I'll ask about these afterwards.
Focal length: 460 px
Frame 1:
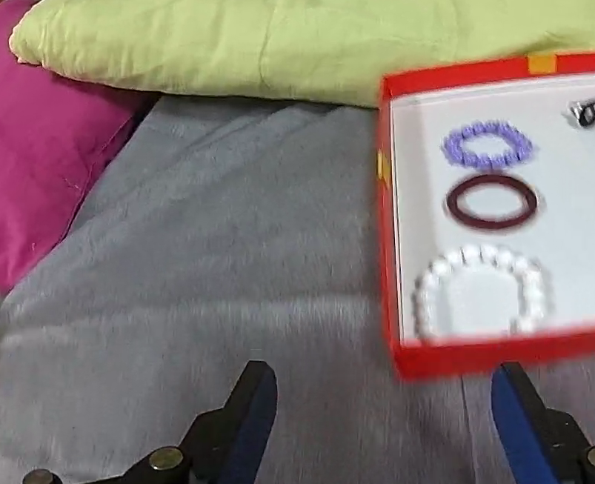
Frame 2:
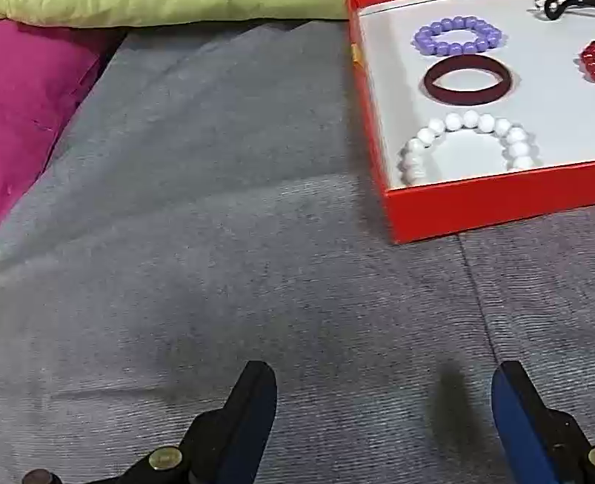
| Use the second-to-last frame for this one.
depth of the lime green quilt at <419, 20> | 338 millimeters |
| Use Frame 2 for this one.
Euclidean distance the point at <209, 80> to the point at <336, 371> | 277 millimeters |
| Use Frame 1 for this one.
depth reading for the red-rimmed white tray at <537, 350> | 159 millimeters |
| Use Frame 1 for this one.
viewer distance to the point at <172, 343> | 245 millimeters |
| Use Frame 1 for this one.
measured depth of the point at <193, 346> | 239 millimeters |
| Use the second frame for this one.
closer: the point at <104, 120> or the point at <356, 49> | the point at <356, 49> |
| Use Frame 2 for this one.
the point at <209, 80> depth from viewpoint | 354 millimeters |
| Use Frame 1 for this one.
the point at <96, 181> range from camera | 422 millimeters |
